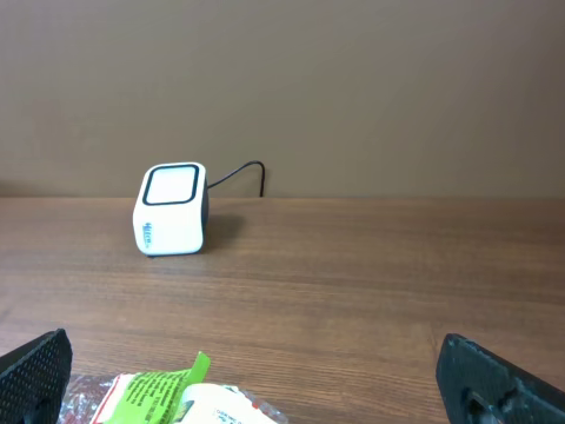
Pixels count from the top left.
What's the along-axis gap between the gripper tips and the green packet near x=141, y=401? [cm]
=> The approach depth from the fingertips to the green packet near x=141, y=401 is about 11.0 cm.
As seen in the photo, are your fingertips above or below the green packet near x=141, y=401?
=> The fingertips appear above the green packet near x=141, y=401 in the photo.
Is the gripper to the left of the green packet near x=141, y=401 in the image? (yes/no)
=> no
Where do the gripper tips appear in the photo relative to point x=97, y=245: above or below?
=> The gripper tips appear below point x=97, y=245 in the photo.
